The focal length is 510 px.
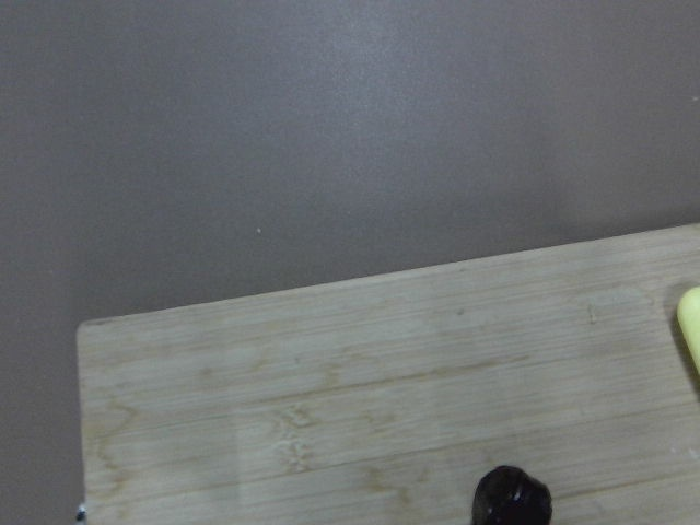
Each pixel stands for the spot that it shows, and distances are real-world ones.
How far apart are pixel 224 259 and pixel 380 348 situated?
2.92 inches

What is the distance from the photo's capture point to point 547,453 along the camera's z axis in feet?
0.577

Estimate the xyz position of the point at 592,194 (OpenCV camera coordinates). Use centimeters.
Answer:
(10.3, -2.9, 21.6)

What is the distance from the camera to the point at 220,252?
0.684 feet

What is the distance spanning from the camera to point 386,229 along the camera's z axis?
0.694 ft

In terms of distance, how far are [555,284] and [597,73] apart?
0.108 m

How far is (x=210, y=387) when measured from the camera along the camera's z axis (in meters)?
0.180

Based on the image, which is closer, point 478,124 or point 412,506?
point 412,506

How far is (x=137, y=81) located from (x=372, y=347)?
15.8 centimetres

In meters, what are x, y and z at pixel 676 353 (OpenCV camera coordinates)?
(0.119, 0.034, 0.184)

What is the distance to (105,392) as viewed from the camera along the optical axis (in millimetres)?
179

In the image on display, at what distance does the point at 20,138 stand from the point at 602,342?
0.827 ft

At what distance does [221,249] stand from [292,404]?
7.1cm

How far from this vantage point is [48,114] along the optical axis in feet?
0.727

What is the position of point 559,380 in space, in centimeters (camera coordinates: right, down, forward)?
(7.5, 4.3, 18.2)

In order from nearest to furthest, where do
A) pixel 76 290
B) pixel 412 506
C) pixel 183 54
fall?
pixel 412 506 → pixel 76 290 → pixel 183 54

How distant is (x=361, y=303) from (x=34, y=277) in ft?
0.439

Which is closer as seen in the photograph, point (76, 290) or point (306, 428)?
point (306, 428)

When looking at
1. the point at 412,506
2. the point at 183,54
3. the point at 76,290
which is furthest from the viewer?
the point at 183,54

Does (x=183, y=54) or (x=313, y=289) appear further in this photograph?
(x=183, y=54)

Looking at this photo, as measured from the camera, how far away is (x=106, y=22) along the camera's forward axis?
9.15 inches

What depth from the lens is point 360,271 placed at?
8.15 inches

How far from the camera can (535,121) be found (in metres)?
0.224
